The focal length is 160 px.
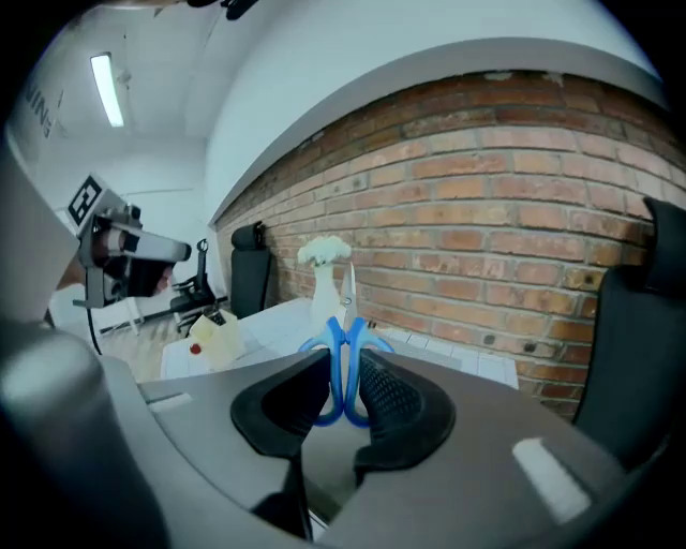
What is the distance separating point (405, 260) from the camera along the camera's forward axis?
0.412 meters

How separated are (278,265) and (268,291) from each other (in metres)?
0.292

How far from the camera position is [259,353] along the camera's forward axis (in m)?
0.377

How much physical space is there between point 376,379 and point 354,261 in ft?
1.499

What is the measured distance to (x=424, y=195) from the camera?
1.135 feet

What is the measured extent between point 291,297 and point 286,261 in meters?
0.204

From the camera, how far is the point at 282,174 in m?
0.713

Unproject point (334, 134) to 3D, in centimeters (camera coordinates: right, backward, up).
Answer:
(-3.0, -46.8, 48.0)

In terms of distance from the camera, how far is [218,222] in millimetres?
2133

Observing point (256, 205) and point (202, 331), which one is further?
point (256, 205)

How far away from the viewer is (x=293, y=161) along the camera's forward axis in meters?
0.642

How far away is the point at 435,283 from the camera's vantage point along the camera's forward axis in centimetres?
37.0

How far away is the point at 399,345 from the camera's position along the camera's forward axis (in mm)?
392

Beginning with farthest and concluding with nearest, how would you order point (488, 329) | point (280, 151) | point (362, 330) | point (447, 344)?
point (280, 151), point (447, 344), point (488, 329), point (362, 330)

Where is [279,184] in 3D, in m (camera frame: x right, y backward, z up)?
(-0.333, -0.749, 0.448)

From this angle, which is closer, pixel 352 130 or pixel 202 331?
pixel 202 331

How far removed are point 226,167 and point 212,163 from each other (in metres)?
1.014
